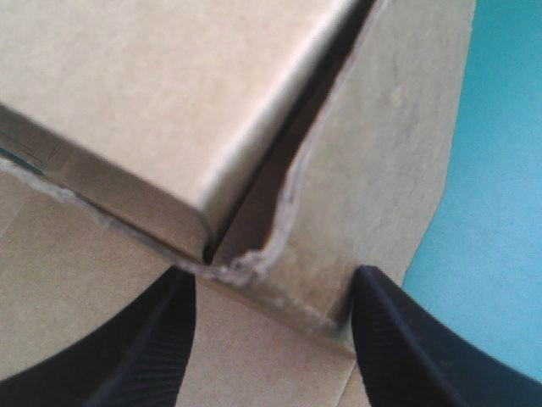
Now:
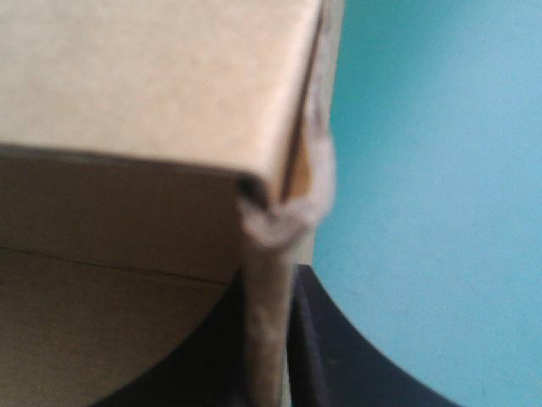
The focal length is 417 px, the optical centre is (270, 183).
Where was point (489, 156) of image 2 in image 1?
out of view
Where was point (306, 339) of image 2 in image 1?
on the gripper
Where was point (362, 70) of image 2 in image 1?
out of view
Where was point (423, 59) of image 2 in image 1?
out of view
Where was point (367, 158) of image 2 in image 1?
[511, 25]
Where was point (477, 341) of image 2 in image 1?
out of view
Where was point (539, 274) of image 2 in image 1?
out of view
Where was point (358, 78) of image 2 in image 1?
out of view
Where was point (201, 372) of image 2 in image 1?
on the gripper
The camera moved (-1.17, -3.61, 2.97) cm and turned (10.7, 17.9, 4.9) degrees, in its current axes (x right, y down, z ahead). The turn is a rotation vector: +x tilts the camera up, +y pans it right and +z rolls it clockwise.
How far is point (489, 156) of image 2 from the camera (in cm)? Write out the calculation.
Match in image 1: out of view, so can't triangulate
Depth by eye ≈ 27.4 cm
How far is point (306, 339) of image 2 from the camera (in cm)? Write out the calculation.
Match in image 1: it moves with the camera, so can't triangulate
Depth by eye ≈ 8.2 cm
